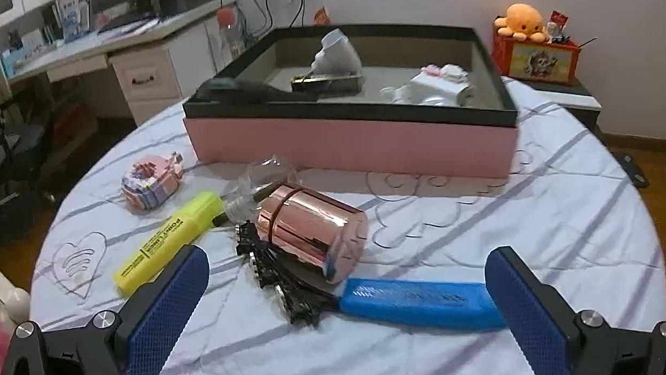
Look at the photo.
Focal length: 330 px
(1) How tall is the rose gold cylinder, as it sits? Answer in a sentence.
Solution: As it sits, the rose gold cylinder is 4 centimetres tall.
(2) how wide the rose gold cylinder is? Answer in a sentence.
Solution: The span of the rose gold cylinder from edge to edge is 4 centimetres.
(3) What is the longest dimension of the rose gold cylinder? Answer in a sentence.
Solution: The estimated length of the rose gold cylinder is 6 centimetres.
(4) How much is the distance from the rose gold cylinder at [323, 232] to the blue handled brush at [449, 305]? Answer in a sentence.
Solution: In the real scene, the rose gold cylinder at [323, 232] and the blue handled brush at [449, 305] are separated by 7 centimetres, point to point.
